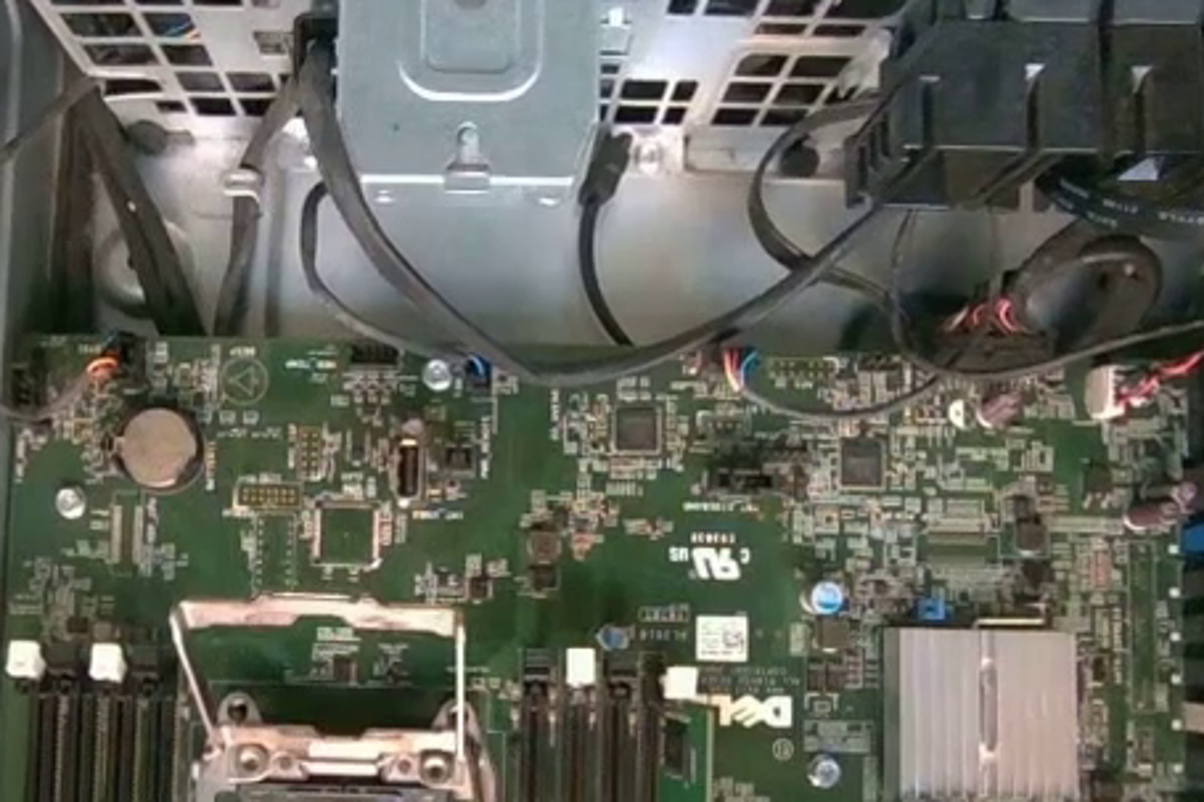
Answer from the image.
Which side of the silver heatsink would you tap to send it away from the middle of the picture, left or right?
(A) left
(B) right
A
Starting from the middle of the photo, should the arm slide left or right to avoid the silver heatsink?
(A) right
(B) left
B
